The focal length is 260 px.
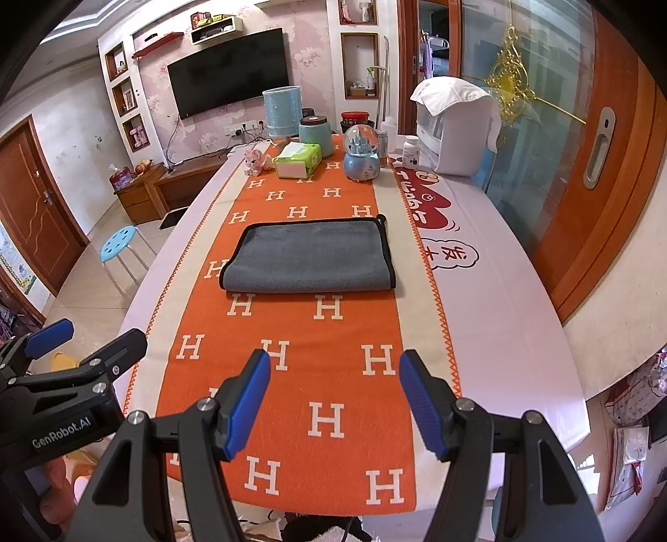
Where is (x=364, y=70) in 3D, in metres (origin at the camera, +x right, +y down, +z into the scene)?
(0.237, -1.766, 1.519)

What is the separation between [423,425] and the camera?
8.6 centimetres

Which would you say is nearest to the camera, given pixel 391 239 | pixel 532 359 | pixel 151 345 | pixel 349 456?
pixel 349 456

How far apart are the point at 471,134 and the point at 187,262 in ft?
2.596

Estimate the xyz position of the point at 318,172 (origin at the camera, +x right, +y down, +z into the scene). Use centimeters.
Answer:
(-5.0, -33.4, 69.9)

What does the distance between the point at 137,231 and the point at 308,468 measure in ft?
5.553

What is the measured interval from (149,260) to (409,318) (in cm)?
205.1

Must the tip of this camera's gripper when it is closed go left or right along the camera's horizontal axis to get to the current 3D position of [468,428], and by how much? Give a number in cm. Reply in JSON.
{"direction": "right", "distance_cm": 4.3}

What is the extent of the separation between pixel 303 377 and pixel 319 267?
18.7cm

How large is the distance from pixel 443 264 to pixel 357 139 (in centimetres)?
39.2

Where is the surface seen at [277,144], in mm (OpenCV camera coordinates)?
(-222, -551, 865)

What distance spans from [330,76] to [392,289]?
2100mm

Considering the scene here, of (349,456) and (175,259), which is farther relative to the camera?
(175,259)

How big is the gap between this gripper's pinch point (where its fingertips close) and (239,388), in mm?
56

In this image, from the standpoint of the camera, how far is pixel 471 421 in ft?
0.226

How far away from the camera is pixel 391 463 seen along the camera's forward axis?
245mm

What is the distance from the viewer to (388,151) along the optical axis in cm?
78.1

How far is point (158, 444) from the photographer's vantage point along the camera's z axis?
0.205ft

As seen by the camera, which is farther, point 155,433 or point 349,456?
point 349,456

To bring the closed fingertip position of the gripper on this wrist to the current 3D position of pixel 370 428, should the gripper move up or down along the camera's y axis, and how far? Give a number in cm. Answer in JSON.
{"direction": "down", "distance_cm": 13.8}

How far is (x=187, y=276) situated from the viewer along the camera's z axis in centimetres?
46.5

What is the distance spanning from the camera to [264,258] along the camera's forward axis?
18.10 inches

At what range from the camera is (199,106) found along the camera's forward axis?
1646 millimetres

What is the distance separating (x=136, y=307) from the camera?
422 millimetres

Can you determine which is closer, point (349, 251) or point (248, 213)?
point (349, 251)

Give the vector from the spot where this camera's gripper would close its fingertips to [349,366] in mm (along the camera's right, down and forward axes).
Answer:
(19, 71, 204)

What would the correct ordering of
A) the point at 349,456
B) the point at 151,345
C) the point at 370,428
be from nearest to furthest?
the point at 349,456
the point at 370,428
the point at 151,345
